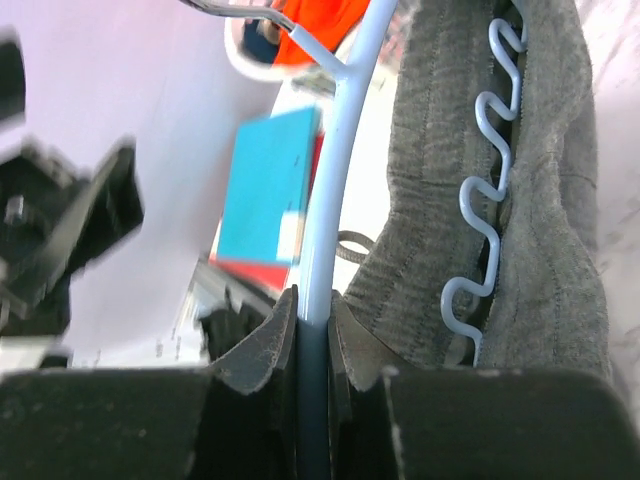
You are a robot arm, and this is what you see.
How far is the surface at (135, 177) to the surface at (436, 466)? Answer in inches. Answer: 11 in
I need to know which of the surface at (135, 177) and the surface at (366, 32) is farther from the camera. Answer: The surface at (135, 177)
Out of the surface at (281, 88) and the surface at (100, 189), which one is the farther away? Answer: The surface at (281, 88)
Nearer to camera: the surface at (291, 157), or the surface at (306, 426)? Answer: The surface at (306, 426)
